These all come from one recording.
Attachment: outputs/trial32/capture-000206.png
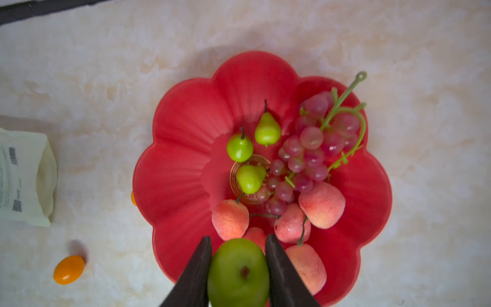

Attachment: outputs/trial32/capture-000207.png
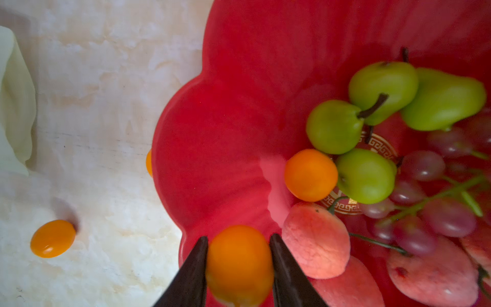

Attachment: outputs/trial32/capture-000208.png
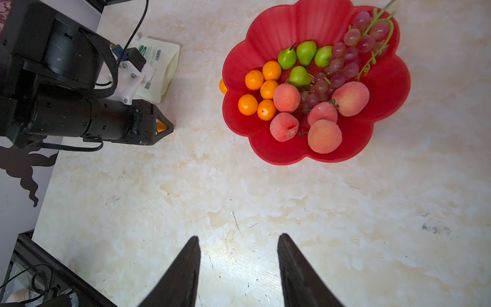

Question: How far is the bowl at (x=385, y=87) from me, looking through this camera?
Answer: 22.3cm

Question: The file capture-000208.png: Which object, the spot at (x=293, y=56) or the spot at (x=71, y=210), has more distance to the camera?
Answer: The spot at (x=71, y=210)

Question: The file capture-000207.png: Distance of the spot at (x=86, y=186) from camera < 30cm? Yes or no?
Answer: Yes

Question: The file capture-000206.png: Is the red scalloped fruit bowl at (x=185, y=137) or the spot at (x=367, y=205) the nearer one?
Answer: The spot at (x=367, y=205)

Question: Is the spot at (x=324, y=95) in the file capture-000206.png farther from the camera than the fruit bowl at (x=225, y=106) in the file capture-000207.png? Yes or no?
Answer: Yes

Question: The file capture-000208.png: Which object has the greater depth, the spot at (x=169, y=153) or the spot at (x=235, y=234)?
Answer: The spot at (x=169, y=153)

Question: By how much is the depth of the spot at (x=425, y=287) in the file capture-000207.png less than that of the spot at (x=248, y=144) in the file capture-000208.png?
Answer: 21.7cm

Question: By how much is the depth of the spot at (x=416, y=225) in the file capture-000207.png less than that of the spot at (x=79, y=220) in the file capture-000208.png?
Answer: 33.5cm

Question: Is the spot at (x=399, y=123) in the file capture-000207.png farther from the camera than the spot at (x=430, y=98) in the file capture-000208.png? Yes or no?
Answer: No

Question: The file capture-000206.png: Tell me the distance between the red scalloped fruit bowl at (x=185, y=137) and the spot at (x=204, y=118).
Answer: 3.2cm

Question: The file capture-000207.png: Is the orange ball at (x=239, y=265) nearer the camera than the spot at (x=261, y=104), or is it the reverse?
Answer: The orange ball at (x=239, y=265)

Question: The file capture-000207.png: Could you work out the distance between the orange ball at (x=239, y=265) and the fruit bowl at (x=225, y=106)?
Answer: 7.8cm

